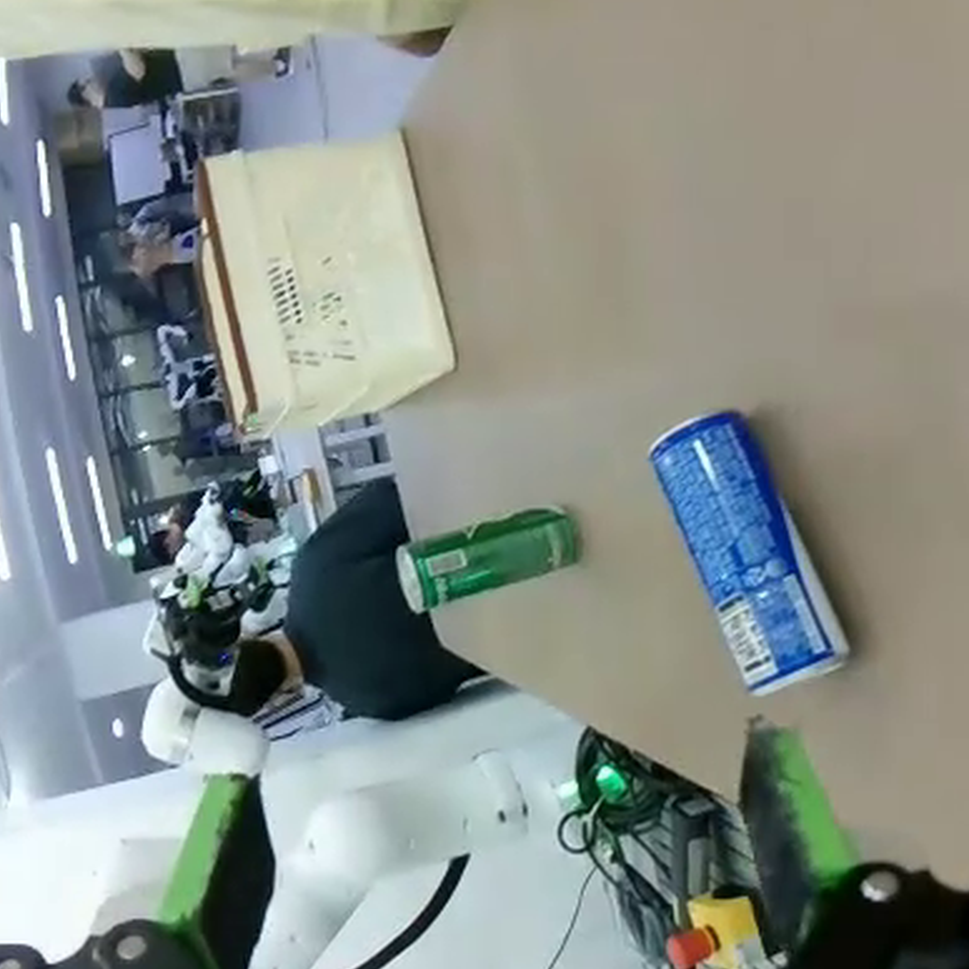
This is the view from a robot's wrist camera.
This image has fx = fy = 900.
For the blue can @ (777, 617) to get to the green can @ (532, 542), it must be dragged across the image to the left.
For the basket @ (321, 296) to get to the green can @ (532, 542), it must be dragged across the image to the right.
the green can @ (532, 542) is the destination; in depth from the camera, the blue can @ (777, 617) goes farther
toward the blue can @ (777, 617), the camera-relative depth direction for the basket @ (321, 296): closer
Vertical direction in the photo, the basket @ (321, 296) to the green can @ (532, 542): down.
